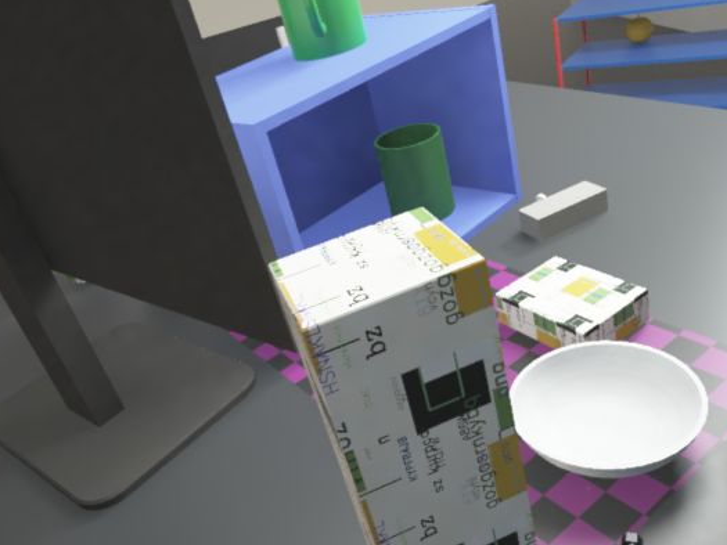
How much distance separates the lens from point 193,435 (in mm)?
538

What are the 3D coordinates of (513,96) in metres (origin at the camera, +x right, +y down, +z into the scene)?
(0.229, -0.270, 1.077)

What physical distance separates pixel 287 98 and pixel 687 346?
35.0 cm

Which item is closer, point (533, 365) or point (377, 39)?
point (533, 365)

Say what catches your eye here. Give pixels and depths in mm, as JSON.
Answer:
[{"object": "monitor", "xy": [94, 190], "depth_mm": 401}, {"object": "box", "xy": [418, 411], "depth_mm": 286}]

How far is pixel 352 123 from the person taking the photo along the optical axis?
82.9cm

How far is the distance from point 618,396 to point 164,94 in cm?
34.2

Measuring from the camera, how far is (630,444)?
430 mm

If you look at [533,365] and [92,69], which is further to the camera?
[533,365]

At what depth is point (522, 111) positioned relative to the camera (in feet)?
3.305

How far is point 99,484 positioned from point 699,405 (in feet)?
1.341

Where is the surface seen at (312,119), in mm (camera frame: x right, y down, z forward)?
(-57, -171, 786)

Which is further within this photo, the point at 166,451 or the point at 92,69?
the point at 166,451

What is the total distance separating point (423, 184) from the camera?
0.723 meters

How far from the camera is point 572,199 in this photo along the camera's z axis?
68.4cm

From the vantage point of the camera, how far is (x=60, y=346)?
0.534 meters

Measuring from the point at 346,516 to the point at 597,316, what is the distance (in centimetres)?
22.8

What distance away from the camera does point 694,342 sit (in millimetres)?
502
